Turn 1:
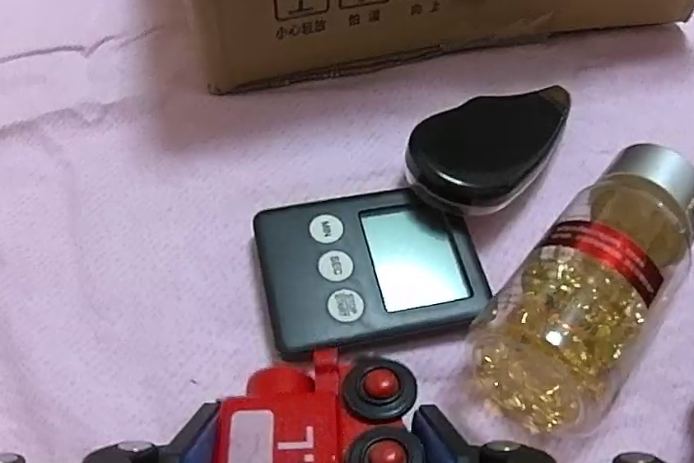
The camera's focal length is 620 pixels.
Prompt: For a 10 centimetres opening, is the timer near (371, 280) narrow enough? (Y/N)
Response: Y

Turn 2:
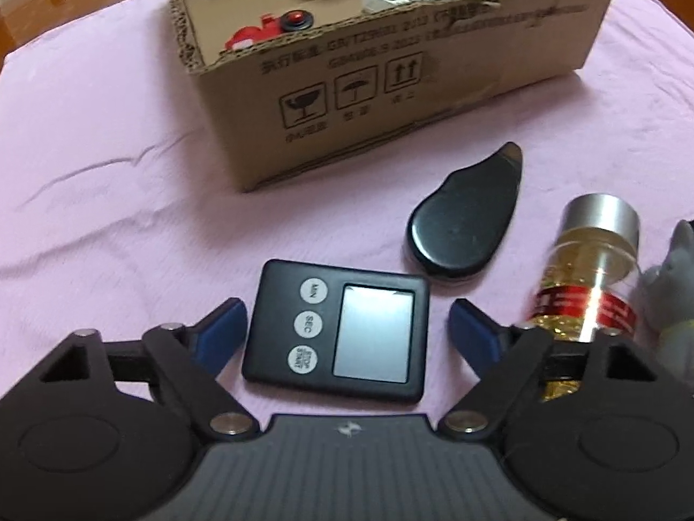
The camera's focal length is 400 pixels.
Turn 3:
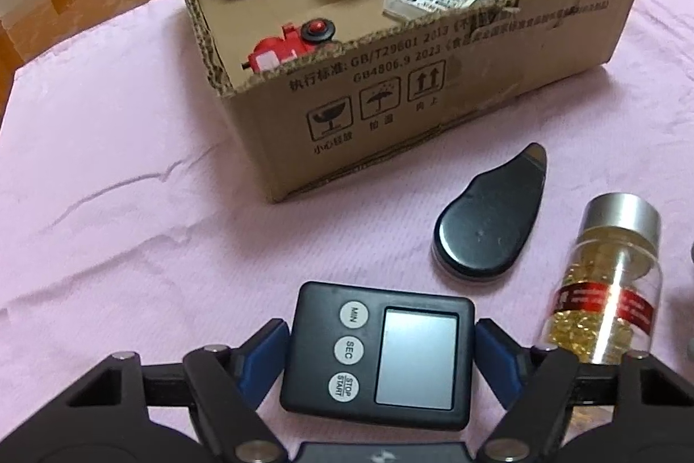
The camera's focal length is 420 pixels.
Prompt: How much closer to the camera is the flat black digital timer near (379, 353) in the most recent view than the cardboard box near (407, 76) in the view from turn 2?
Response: 2.8 centimetres

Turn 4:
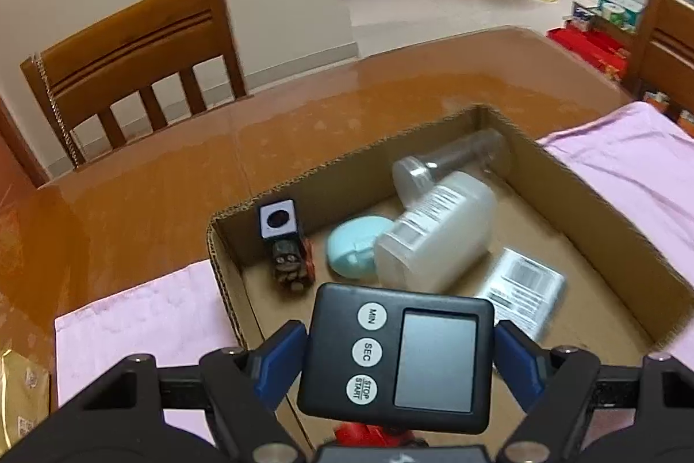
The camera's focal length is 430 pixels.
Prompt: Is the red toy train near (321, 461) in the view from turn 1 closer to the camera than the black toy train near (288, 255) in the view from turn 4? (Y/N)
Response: Y

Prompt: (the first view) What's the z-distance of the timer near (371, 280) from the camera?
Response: 18.6 centimetres

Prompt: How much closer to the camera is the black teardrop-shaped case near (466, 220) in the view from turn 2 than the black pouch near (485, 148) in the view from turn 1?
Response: 3.5 centimetres

